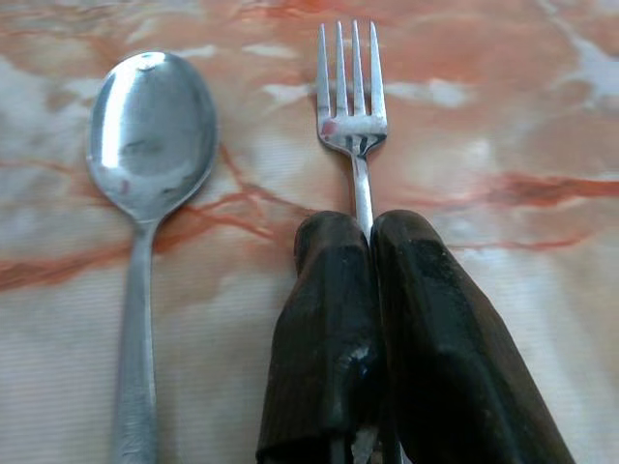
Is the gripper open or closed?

Closed or nearly closed

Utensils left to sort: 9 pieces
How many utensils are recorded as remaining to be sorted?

There are 9 pieces remaining to be sorted.

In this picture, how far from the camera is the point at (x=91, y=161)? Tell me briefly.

About 116 millimeters.

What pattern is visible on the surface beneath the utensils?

The surface bears a marble-like pattern with reddish-orange veins and pale patches.

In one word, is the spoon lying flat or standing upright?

Flat

